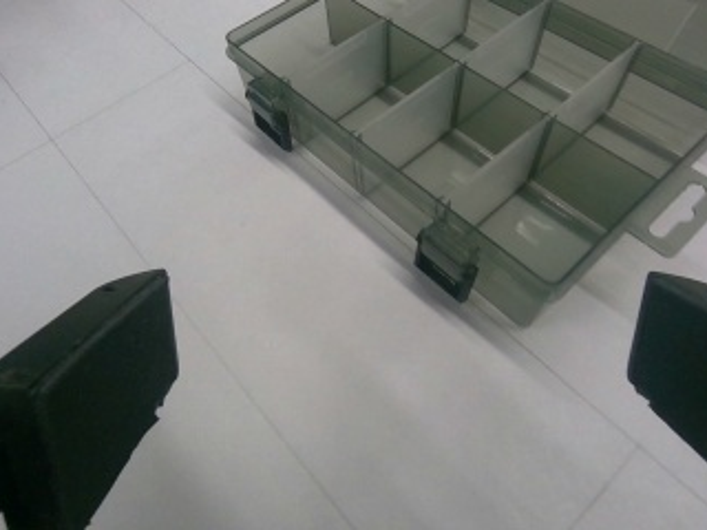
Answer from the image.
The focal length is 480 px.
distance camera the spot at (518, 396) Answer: ~18.1 centimetres
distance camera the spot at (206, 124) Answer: ~26.5 centimetres
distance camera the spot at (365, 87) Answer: ~25.5 centimetres
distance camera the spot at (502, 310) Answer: ~19.2 centimetres
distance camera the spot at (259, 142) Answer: ~25.5 centimetres
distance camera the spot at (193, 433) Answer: ~18.3 centimetres
